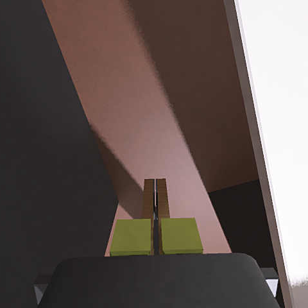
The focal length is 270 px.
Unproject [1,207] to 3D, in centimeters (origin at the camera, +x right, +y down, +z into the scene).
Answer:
(-21.0, 7.3, 38.2)

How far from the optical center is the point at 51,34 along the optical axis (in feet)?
2.576

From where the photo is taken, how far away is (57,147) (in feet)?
2.004

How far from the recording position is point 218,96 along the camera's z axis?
2.834 feet

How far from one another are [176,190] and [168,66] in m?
0.416

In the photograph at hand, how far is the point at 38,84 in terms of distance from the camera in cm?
60.5

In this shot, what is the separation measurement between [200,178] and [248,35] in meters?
0.784

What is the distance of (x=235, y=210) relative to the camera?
2.681ft

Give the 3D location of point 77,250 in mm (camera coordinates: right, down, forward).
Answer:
(-156, 197, 563)

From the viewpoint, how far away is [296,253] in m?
0.248

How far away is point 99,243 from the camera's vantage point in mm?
691

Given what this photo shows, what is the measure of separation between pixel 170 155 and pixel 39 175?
1.639 ft

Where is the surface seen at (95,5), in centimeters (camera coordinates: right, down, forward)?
(-16.7, -42.4, 78.8)

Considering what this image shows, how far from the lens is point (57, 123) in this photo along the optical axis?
2.124 ft

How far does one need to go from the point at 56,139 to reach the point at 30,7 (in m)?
0.351

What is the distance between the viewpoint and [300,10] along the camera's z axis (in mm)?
187

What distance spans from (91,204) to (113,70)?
1.343 feet

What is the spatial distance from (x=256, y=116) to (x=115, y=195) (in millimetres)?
791
